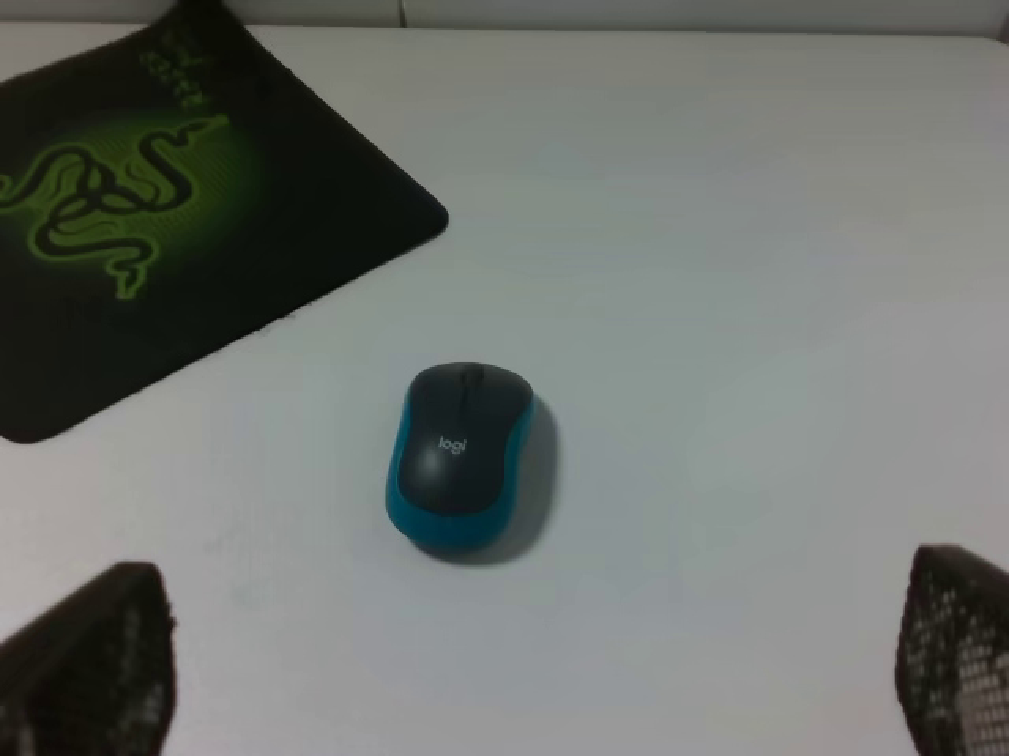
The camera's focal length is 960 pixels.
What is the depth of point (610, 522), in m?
0.413
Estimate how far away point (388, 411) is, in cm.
45.0
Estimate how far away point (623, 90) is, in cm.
61.2
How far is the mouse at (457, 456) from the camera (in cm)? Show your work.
Physical size ≈ 5.2 cm
Opposite edges: (394, 443), (517, 469)
Size in pixels = sqrt((517 - 394)^2 + (469 - 443)^2) = 126 px
Distance = focal length * physical size / size in pixels = 960 * 5.2 / 126 = 39.6 cm
